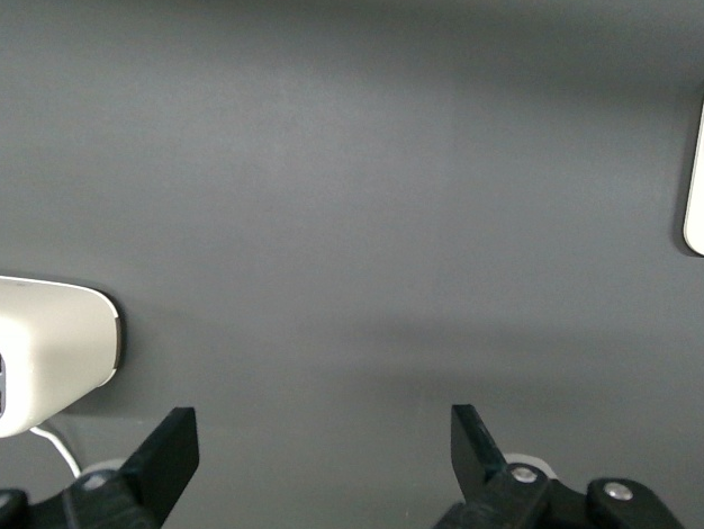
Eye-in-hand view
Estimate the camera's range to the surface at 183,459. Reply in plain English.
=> Approximately 141 millimeters.
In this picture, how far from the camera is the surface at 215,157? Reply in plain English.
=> It's 551 millimeters away.
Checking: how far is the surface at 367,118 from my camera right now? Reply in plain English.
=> It's roughly 540 millimeters from the lens.
